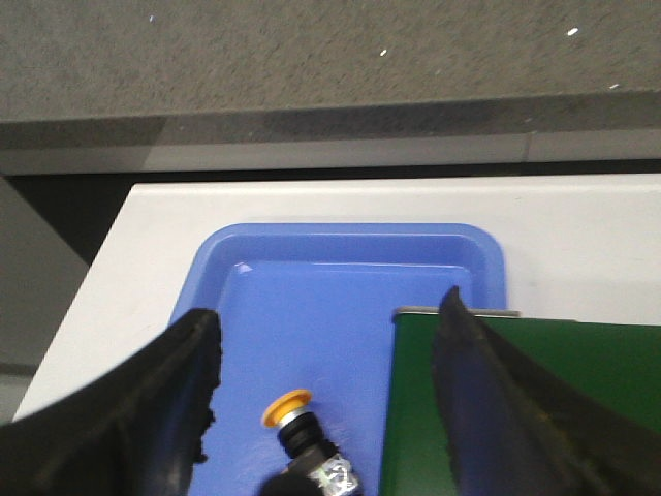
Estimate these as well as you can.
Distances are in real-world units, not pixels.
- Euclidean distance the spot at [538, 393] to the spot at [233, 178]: 500 millimetres
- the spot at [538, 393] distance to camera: 77 millimetres
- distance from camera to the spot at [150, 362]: 87 millimetres
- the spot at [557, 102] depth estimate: 403 millimetres
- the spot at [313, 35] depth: 519 millimetres
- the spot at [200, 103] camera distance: 480 millimetres
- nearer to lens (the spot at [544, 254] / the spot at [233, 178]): The spot at [544, 254]
